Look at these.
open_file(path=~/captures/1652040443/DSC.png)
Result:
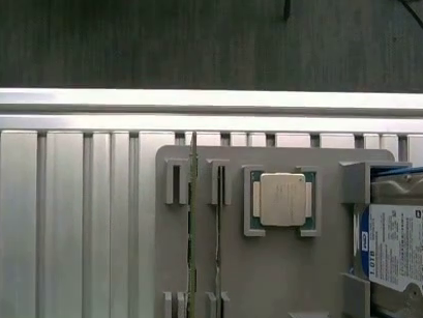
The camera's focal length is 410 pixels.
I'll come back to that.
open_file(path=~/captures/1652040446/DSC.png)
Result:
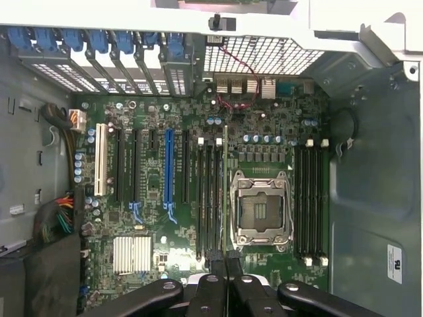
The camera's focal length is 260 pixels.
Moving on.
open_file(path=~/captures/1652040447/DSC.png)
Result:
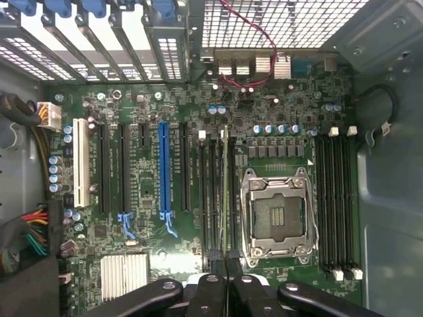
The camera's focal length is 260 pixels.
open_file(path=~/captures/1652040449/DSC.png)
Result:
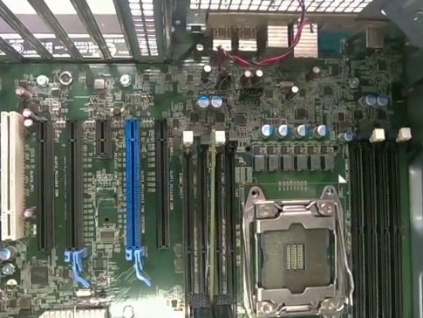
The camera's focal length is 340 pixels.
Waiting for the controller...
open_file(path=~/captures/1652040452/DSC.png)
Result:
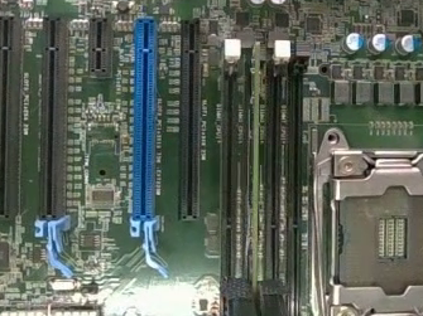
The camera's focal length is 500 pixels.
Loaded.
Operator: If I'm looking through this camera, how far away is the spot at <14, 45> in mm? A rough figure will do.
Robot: 223
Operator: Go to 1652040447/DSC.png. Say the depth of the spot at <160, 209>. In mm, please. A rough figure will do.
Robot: 270
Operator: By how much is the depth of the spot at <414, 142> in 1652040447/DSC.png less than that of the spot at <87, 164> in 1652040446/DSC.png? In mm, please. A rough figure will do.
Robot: 104
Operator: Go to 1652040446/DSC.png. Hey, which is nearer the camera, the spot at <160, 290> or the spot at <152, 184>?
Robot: spot at <160, 290>
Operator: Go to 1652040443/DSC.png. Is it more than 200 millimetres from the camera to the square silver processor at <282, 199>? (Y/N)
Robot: Y
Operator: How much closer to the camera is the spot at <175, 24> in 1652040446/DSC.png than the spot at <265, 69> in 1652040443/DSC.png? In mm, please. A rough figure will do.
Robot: 1090
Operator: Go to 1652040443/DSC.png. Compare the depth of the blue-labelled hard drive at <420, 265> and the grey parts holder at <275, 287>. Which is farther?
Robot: grey parts holder
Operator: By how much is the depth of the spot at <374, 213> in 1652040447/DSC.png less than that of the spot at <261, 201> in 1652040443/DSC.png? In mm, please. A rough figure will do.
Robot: 73
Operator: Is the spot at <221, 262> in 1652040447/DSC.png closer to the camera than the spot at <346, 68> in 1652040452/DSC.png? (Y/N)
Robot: Y
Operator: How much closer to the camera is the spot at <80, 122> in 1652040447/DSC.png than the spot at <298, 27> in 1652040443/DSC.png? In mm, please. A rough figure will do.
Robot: 1050
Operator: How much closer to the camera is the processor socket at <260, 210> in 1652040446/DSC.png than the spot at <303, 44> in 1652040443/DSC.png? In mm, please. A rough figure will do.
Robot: 970
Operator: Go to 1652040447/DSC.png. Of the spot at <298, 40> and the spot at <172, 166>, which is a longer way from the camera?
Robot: spot at <172, 166>
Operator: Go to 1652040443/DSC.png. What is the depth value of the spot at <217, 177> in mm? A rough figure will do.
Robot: 327
